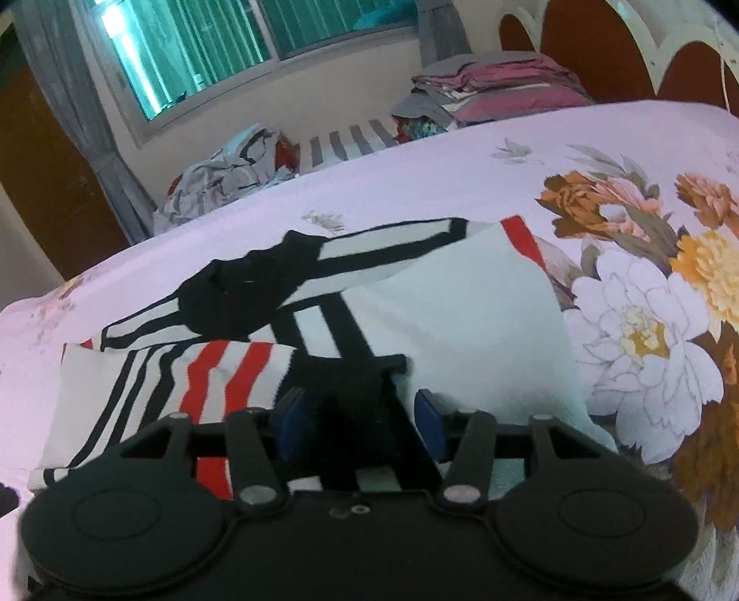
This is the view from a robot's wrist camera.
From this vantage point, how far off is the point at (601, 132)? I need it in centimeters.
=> 33.9 centimeters
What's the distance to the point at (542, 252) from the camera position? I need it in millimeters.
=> 235 millimeters
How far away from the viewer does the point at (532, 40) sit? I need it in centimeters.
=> 107.5 centimeters
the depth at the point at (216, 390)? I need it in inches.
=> 7.9 inches
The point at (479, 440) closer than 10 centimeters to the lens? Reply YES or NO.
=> YES
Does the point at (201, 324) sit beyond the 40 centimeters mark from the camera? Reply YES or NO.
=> NO
